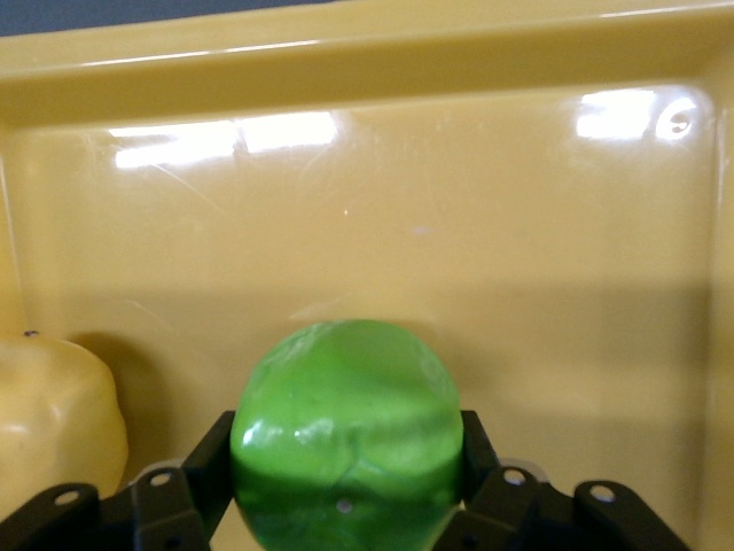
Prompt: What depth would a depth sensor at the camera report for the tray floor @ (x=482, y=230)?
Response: about 170 millimeters

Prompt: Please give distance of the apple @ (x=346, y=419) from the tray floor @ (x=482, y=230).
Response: about 90 millimeters

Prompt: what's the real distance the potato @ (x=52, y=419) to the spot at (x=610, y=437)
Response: about 207 millimeters

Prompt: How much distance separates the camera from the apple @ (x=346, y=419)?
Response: about 120 millimeters

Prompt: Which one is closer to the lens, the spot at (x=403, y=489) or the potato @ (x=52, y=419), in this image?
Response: the spot at (x=403, y=489)

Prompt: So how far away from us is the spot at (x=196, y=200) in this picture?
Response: about 180 millimeters

